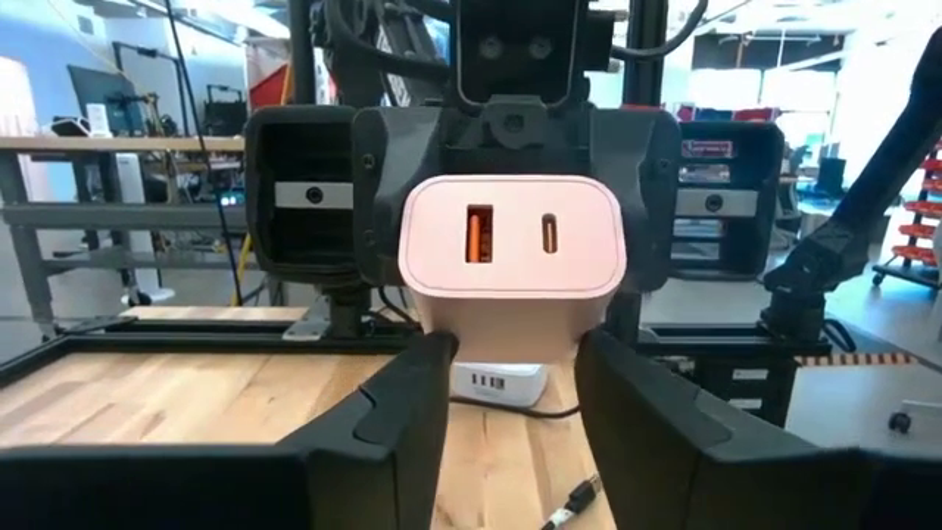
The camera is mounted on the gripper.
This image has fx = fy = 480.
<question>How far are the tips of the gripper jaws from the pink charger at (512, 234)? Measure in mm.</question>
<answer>30 mm.</answer>
